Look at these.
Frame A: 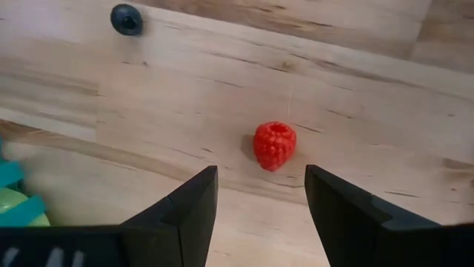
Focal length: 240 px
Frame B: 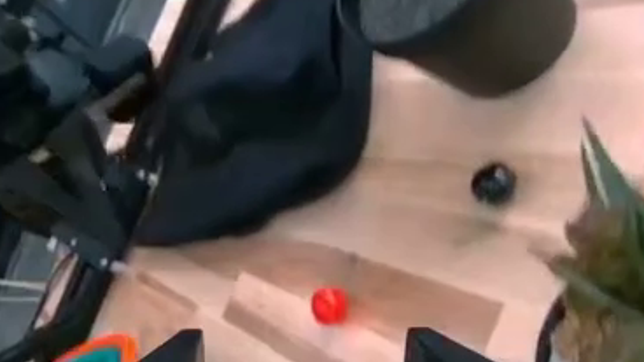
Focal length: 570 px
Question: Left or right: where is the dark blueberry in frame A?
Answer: left

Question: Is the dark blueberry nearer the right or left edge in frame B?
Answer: right

